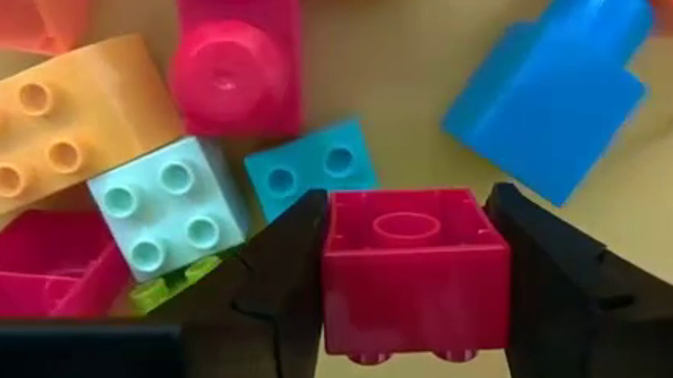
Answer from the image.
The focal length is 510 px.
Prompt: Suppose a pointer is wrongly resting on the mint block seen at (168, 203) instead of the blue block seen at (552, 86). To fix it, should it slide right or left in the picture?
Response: Right.

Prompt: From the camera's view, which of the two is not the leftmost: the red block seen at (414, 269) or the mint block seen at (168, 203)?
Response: The red block.

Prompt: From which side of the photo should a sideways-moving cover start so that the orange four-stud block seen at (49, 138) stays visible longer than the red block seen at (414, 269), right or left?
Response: Right.

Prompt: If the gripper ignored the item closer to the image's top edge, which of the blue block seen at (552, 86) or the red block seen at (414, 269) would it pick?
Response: The red block.

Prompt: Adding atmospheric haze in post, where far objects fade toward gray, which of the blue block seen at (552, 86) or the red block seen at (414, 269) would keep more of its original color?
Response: The red block.

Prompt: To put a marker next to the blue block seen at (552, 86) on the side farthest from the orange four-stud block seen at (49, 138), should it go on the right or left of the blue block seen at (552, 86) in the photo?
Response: Right.

